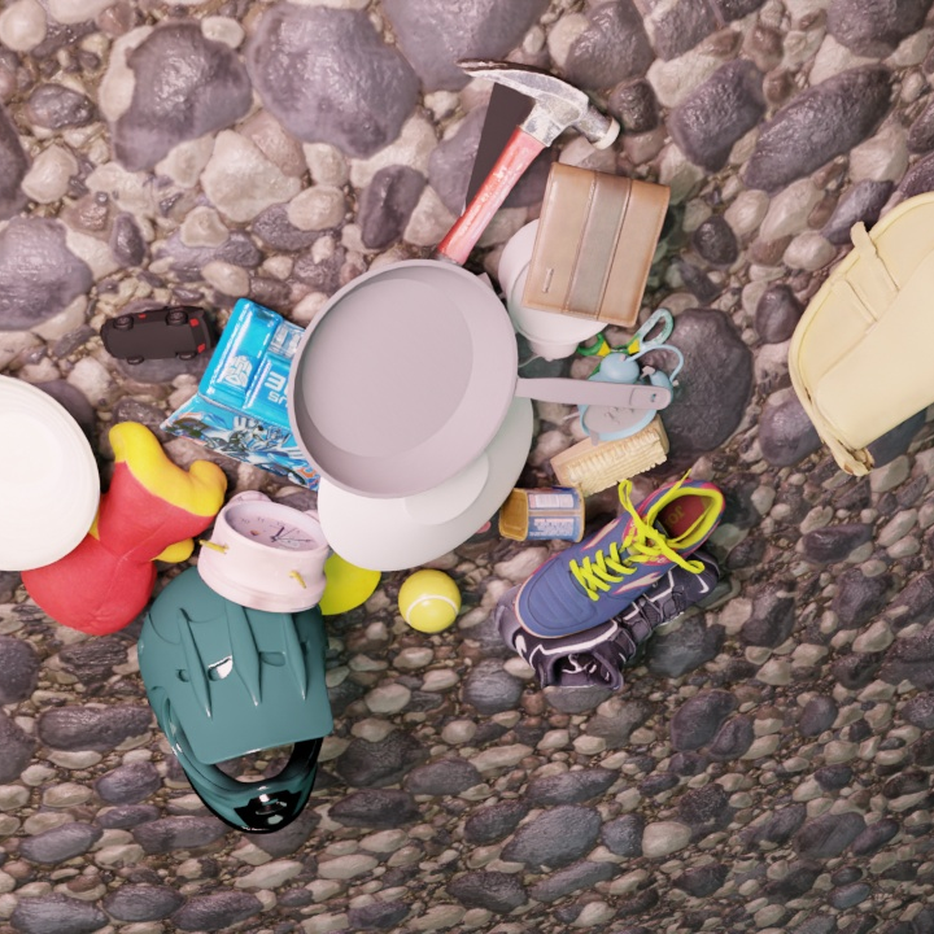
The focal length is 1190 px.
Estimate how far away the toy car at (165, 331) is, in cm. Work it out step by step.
Edge pixels: (101, 338), (213, 328)
Physical span: about 9.4 cm
Span in the image = sqrt((213 - 101)^2 + (338 - 328)^2) = 112 px
Distance = focal length * physical span / span in the image = 1190 * 9.4 / 112 = 99.9 cm
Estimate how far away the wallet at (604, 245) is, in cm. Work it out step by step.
Edge pixels: (611, 174), (579, 318)
Physical span: about 11.9 cm
Span in the image = sqrt((611 - 579)^2 + (318 - 174)^2) = 148 px
Distance = focal length * physical span / span in the image = 1190 * 11.9 / 148 = 95.7 cm
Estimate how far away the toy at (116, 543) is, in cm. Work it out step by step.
Edge pixels: (157, 437), (47, 615)
Physical span: about 19.2 cm
Span in the image = sqrt((157 - 47)^2 + (615 - 437)^2) = 209 px
Distance = focal length * physical span / span in the image = 1190 * 19.2 / 209 = 109.3 cm
